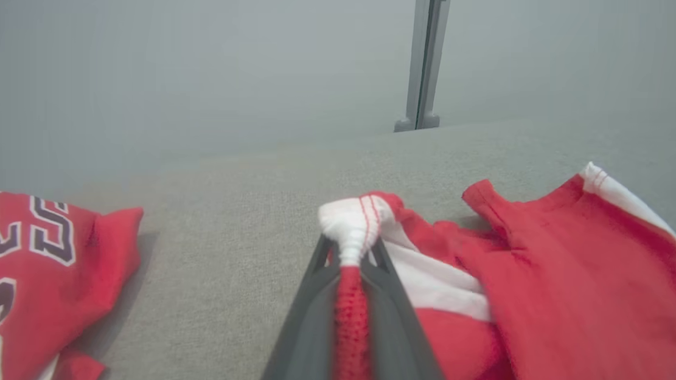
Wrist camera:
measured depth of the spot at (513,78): 66.5 cm
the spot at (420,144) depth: 34.0 cm
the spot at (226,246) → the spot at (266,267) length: 4.1 cm
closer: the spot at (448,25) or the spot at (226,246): the spot at (226,246)
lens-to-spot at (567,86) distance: 70.2 cm
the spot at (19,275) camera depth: 15.2 cm
